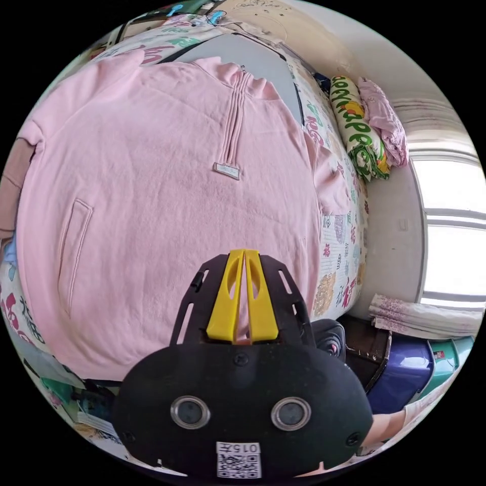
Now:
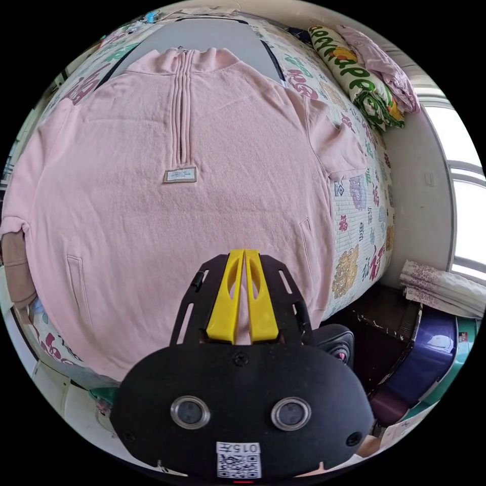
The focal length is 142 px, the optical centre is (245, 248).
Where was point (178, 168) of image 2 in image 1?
[225, 164]
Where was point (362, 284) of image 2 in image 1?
[335, 309]
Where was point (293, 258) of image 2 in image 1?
[291, 267]
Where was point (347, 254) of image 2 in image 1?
[327, 278]
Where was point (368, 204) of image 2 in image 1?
[346, 240]
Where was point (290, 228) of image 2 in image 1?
[293, 240]
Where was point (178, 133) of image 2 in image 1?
[230, 138]
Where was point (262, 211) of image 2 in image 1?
[277, 222]
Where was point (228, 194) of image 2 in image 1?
[256, 199]
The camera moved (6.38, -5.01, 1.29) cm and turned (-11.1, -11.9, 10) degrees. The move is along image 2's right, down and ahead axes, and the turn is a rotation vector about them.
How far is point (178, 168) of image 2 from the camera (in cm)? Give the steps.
Same point in image 1: (225, 164)
Lens distortion: too large to triangulate
Depth by eye: about 14.6 cm
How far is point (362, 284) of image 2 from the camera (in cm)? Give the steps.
Same point in image 1: (335, 309)
Lens distortion: too large to triangulate
Depth by eye: about 44.2 cm
